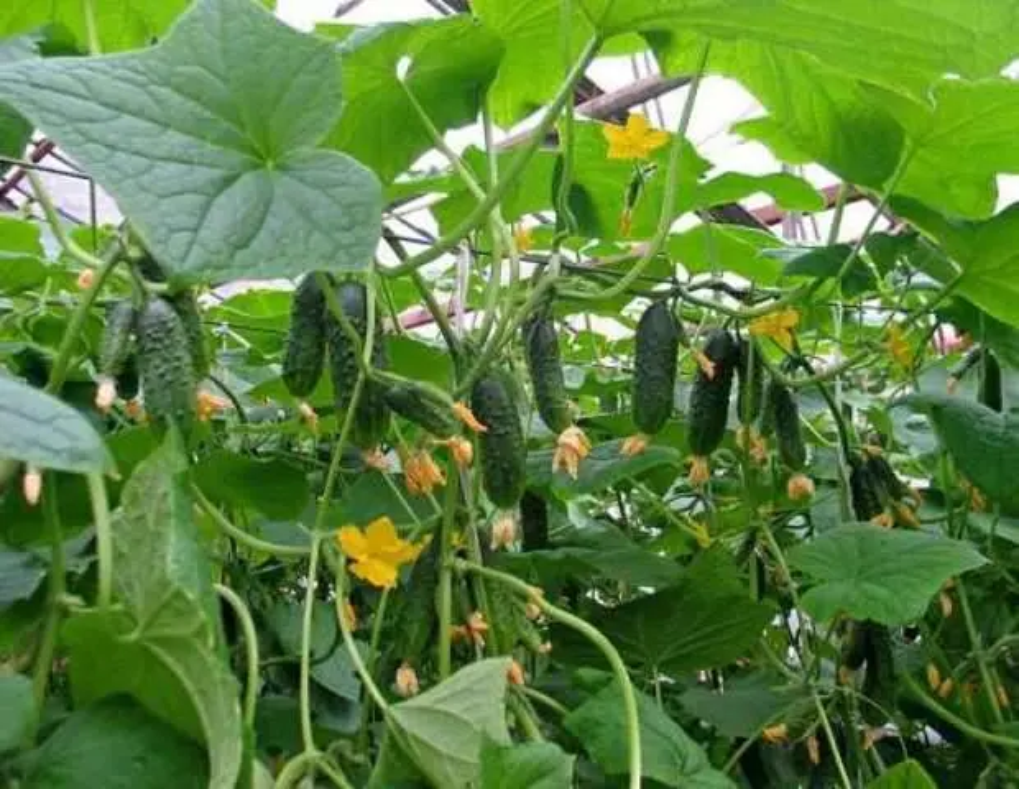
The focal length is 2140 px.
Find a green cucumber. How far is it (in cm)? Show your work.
Position in the image: (349, 367)
Edges: (344, 281), (368, 447)
Size in the image = sqrt((368 - 344)^2 + (447 - 281)^2) = 168 px
Actual size: about 10.0 cm
Distance = focal length * actual size / size in the image = 2140 * 10.0 / 168 = 127.4 cm
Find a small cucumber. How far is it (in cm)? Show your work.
Position in the image: (500, 439)
Edges: (490, 372), (508, 507)
Size in the image = sqrt((508 - 490)^2 + (507 - 372)^2) = 136 px
Actual size: about 8.1 cm
Distance = focal length * actual size / size in the image = 2140 * 8.1 / 136 = 127.5 cm
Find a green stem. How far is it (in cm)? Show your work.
Position in the image: (666, 199)
Edges: (610, 298), (709, 45)
Size in the image = sqrt((709 - 610)^2 + (298 - 45)^2) = 272 px
Actual size: about 17.6 cm
Distance = focal length * actual size / size in the image = 2140 * 17.6 / 272 = 138.5 cm
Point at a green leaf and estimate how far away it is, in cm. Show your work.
Position in the image: (682, 622)
Edges: (562, 651), (770, 605)
Size in the image = sqrt((770 - 562)^2 + (651 - 605)^2) = 213 px
Actual size: about 15.3 cm
Distance = focal length * actual size / size in the image = 2140 * 15.3 / 213 = 153.7 cm
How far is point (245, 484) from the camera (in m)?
1.454
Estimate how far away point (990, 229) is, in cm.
155.9
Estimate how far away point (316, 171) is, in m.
1.139
